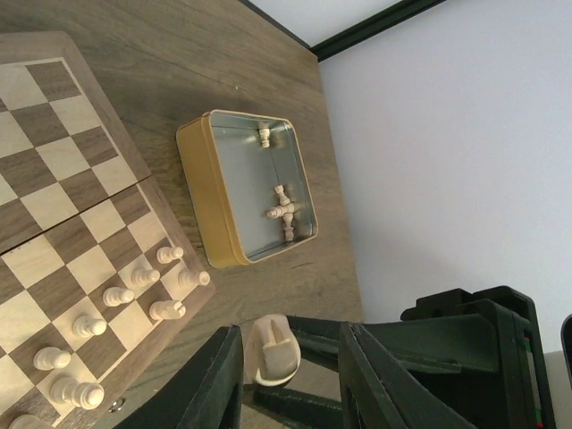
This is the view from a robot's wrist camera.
Point <351, 294> has a depth from the camera of 0.71 m.
The distance from the camera to point <375, 385> is 0.06 m.
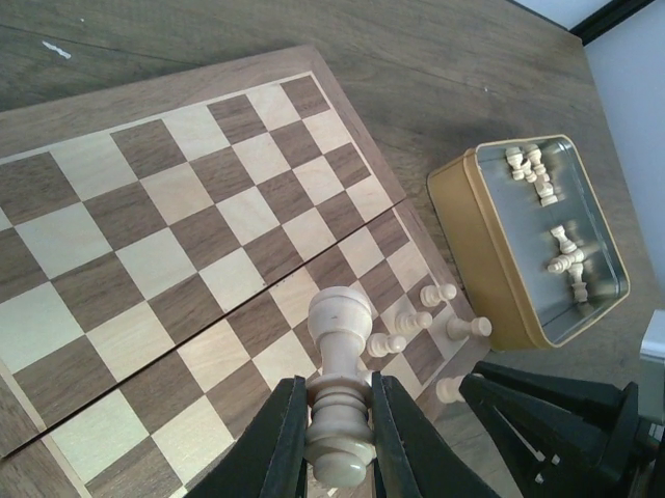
Point <551, 366> has a depth from the camera of 0.41 m.
The distance from the camera to point <178, 443> is 0.20 m.
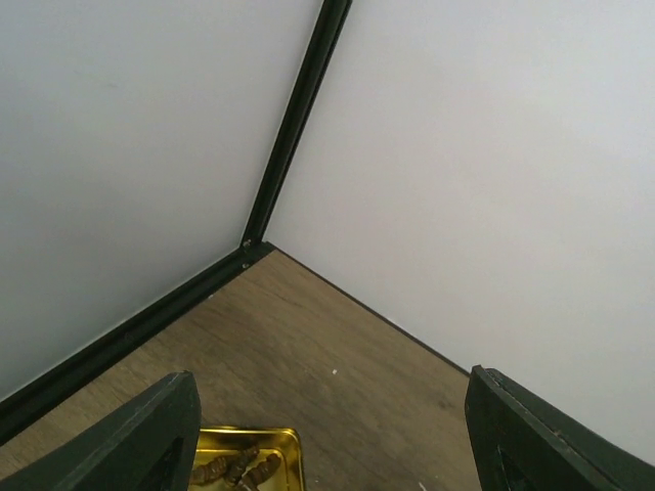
Point <446, 149> has a depth from the camera of 0.59 m.
The distance from the camera to point <503, 268> is 0.62 m.
